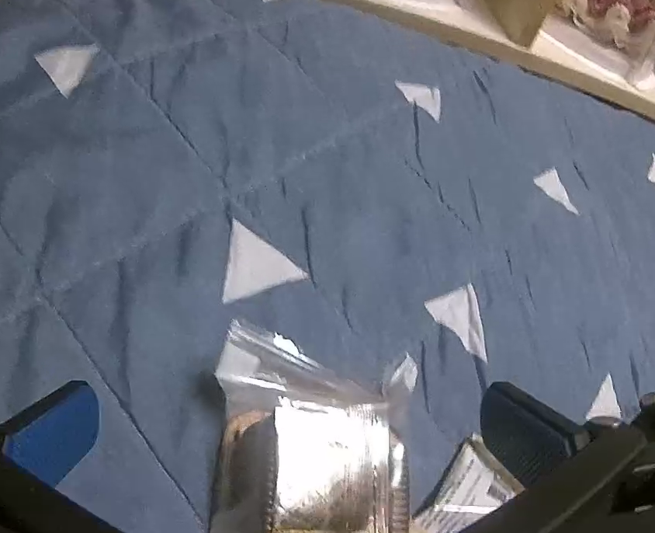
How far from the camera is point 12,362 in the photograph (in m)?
0.188

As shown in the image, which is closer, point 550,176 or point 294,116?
point 294,116

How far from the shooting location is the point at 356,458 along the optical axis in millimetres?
188

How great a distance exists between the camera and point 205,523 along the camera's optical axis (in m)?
0.184

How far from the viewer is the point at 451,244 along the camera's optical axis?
30.7 centimetres

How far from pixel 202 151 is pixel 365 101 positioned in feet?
0.394

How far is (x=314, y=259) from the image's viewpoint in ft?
0.878

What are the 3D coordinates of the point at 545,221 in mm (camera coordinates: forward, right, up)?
(354, 140, 28)

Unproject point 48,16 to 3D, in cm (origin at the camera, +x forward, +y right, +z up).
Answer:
(30.9, -17.3, 15.6)

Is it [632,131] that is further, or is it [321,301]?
[632,131]

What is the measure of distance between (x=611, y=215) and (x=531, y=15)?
0.659 ft

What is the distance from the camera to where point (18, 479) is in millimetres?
73

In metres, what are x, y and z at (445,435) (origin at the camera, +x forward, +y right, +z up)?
(0.242, 0.052, -0.073)

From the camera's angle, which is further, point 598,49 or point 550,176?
point 598,49

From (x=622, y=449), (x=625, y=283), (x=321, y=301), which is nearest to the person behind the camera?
(x=622, y=449)

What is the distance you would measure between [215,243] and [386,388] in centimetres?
9.7

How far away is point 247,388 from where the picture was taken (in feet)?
0.640

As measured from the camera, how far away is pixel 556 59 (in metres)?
0.493

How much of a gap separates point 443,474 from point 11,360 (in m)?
0.178

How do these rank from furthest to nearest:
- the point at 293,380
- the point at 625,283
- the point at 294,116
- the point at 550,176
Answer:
the point at 550,176
the point at 625,283
the point at 294,116
the point at 293,380

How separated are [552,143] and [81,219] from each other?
340mm

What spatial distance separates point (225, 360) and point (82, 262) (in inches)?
3.01

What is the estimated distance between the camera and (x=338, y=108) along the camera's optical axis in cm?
33.9
